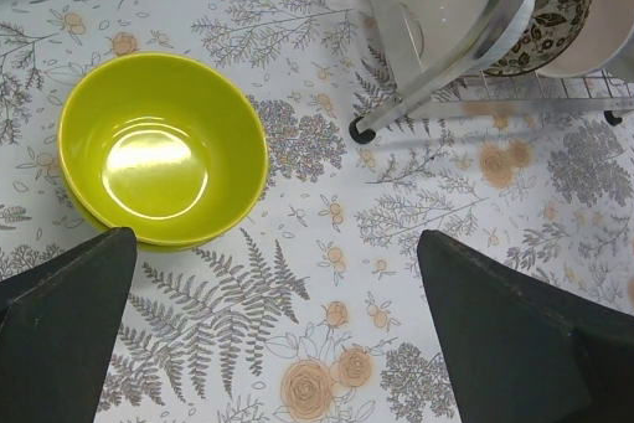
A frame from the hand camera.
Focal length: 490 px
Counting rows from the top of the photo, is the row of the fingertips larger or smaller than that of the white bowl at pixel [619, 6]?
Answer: larger
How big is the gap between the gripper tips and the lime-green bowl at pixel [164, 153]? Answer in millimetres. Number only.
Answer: 175
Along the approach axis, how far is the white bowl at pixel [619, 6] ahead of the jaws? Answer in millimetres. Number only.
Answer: 292
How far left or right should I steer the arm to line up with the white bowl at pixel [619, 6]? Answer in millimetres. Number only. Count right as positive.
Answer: +285
